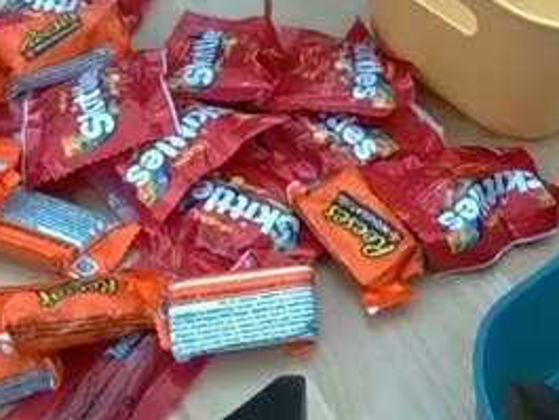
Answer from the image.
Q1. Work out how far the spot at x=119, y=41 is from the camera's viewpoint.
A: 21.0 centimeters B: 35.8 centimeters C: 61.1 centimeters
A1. B

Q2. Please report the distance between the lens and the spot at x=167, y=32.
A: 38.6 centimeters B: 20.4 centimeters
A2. A

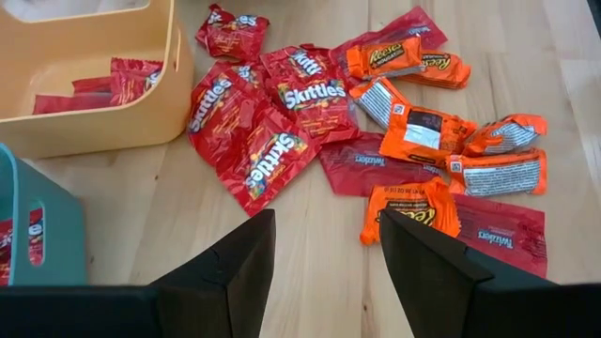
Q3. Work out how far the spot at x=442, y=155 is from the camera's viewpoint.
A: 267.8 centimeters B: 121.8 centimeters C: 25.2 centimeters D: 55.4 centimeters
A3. C

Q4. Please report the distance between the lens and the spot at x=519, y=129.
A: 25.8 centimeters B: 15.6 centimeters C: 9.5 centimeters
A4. A

